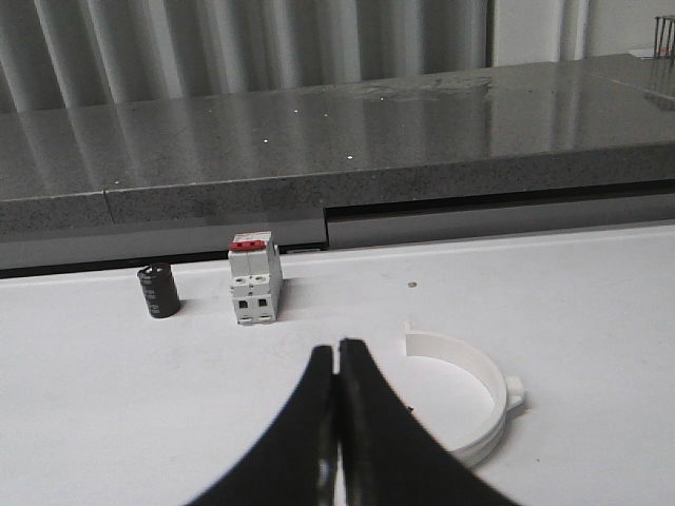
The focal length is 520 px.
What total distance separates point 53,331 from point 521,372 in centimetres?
42.0

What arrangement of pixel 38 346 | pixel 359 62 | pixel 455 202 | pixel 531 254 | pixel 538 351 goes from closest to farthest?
pixel 538 351
pixel 38 346
pixel 531 254
pixel 455 202
pixel 359 62

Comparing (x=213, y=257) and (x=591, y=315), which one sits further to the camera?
(x=213, y=257)

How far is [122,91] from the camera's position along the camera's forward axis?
1078mm

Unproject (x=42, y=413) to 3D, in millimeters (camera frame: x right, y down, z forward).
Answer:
(-219, 130, 395)

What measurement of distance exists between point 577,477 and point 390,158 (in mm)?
357

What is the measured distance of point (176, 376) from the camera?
0.418 meters

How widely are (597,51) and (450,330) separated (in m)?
0.870

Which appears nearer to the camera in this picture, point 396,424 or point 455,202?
point 396,424

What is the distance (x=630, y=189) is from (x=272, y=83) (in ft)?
2.423

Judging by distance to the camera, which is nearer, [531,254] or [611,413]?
[611,413]

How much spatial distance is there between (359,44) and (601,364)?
2.669ft

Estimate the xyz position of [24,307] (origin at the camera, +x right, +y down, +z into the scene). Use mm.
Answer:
(-322, 69, 546)

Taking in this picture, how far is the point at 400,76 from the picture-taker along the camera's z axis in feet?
3.486

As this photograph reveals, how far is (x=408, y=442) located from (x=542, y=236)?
0.548 meters

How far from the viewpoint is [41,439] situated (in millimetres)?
371

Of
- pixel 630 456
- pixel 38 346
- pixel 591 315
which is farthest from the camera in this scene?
pixel 38 346

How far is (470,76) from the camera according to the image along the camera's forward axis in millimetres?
977

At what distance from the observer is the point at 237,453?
34.2 centimetres

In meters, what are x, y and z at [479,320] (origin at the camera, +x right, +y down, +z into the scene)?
(0.125, 0.069, 0.447)

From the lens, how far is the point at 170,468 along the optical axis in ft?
1.103

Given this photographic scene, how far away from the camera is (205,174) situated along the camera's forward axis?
574mm

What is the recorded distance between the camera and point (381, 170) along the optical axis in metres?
0.539
